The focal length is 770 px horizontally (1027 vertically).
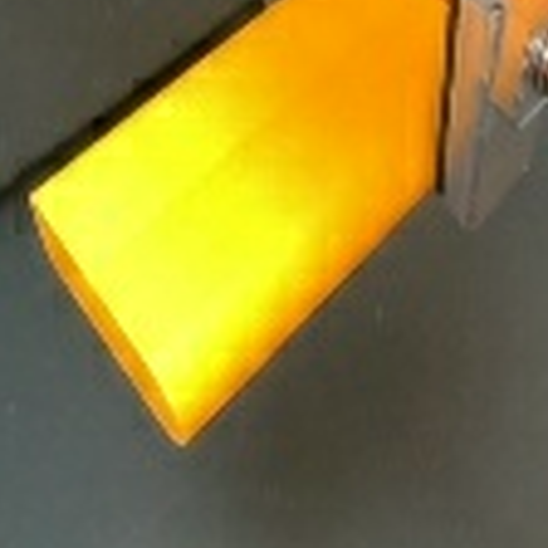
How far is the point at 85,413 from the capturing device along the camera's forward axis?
224 mm

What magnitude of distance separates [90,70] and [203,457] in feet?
0.348

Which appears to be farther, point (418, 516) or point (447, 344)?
point (447, 344)

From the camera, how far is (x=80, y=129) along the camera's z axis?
10.18 inches

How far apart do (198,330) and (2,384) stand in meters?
0.131

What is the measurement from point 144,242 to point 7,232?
0.142 meters

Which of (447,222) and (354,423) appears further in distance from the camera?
(447,222)

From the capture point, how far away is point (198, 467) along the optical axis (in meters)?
0.215

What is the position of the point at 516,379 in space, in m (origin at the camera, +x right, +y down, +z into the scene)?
(0.071, 0.023, 0.219)

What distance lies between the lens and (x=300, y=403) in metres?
0.221

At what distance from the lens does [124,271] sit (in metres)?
0.122

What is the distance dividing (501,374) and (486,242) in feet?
0.117

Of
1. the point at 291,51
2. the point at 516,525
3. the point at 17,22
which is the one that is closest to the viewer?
the point at 291,51

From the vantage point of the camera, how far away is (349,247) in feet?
0.412

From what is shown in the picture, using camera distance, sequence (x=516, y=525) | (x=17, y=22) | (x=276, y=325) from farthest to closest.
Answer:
1. (x=17, y=22)
2. (x=516, y=525)
3. (x=276, y=325)

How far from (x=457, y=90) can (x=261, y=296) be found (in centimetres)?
4.1

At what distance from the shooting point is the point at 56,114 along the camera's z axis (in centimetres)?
25.4

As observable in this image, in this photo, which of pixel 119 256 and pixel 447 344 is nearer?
pixel 119 256

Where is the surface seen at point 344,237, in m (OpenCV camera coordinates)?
(0.012, -0.005, 0.125)

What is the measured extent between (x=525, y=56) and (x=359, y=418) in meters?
0.118

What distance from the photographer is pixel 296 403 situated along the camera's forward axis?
221 mm

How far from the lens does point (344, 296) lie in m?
0.235

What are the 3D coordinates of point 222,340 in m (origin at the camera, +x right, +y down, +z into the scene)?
(-0.008, 0.008, 0.119)
